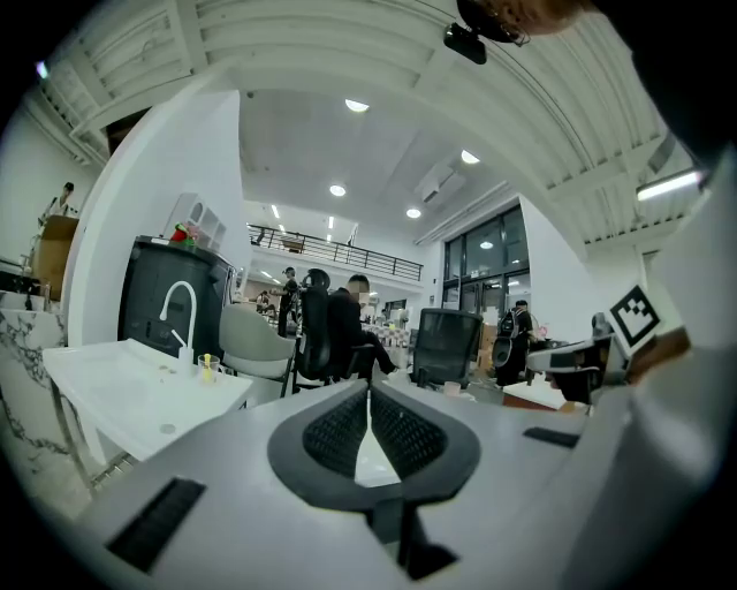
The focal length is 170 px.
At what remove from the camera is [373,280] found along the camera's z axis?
6.795m

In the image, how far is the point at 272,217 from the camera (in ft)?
21.058

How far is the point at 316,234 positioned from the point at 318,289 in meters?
6.582

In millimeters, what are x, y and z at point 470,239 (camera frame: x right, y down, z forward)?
(3678, -2031, 5532)

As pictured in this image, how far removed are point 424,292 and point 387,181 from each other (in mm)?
4449

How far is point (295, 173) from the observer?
17.285ft

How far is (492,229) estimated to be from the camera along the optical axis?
4.644 m

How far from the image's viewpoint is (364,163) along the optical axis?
481.6cm

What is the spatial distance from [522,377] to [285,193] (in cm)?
900.9

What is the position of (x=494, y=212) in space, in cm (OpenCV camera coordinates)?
(382.5, -251.0, 426.3)

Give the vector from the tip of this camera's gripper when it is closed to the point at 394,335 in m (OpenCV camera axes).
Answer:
(0.408, 0.564, 2.511)

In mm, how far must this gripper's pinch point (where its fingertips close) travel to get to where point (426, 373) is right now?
703

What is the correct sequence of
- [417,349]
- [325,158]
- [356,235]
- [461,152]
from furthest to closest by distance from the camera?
[356,235]
[325,158]
[461,152]
[417,349]

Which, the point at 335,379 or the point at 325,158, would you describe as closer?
the point at 335,379

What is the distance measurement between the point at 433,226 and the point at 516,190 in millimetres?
3365

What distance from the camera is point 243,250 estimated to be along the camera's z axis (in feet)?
11.817

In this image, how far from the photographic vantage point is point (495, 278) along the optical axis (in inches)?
171.10

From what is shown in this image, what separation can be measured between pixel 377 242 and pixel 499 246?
462.9cm

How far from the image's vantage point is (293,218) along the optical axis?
6577 mm

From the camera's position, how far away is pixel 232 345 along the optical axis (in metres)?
0.747

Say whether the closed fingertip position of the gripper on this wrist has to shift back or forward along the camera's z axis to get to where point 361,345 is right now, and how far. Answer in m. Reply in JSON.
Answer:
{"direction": "forward", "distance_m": 1.222}

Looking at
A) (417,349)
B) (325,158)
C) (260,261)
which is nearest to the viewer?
(417,349)

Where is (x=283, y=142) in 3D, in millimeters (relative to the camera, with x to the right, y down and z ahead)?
(-2617, -4828, 4093)

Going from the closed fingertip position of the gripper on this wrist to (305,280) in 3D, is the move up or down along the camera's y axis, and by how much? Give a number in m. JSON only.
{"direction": "up", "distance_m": 0.177}

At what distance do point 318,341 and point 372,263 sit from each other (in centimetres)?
612.2

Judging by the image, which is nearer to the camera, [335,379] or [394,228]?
[335,379]

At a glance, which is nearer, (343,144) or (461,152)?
(461,152)
